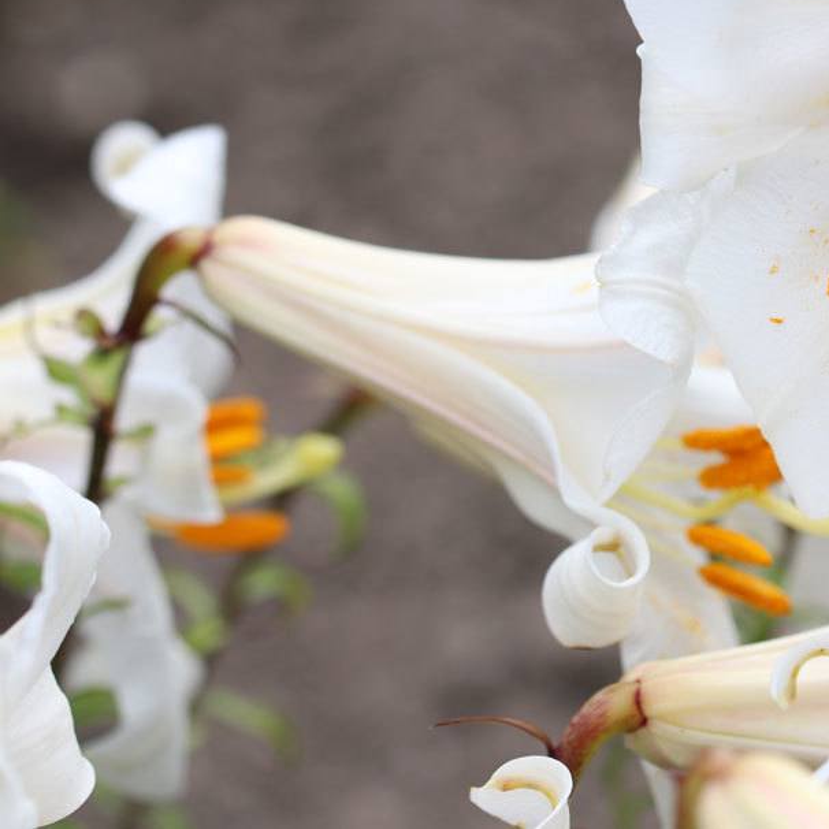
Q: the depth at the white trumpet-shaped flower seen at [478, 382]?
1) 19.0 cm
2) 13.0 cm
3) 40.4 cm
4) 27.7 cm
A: 3
